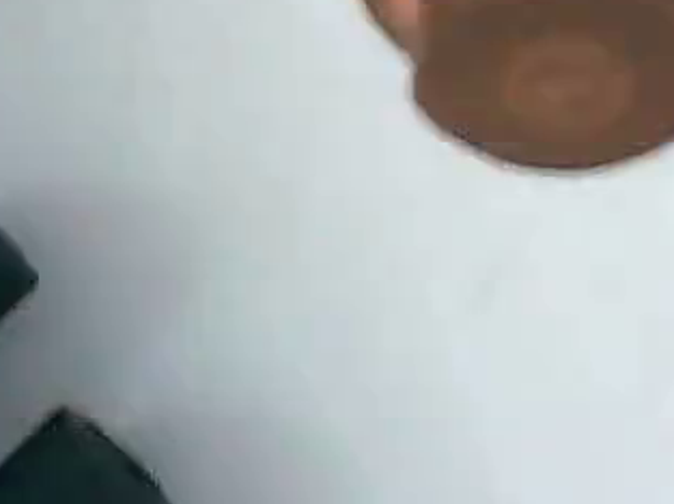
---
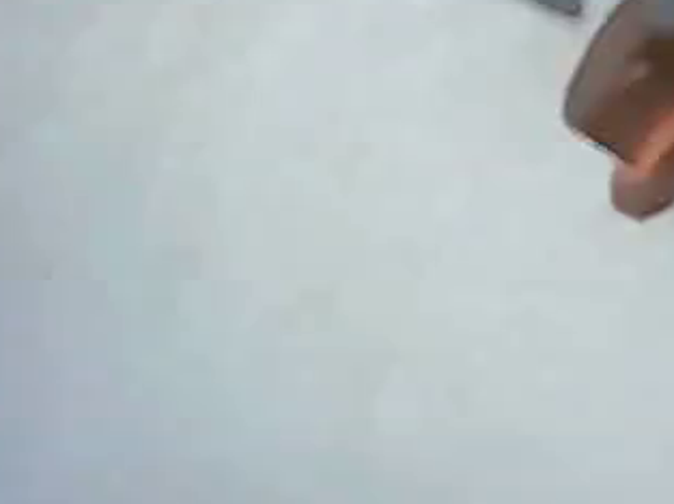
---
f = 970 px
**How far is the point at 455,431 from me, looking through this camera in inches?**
7.2 inches

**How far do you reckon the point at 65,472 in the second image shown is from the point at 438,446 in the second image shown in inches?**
2.7 inches

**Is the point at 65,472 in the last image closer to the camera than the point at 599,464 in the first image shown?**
yes

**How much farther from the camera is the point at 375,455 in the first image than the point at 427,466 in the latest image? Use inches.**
3.7 inches

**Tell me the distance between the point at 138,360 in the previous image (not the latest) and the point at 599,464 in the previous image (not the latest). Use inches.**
5.1 inches

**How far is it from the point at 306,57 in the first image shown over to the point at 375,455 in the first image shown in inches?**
4.4 inches

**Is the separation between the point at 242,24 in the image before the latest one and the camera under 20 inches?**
yes

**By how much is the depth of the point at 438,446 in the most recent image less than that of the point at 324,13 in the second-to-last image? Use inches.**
3.0 inches

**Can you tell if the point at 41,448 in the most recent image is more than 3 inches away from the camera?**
yes

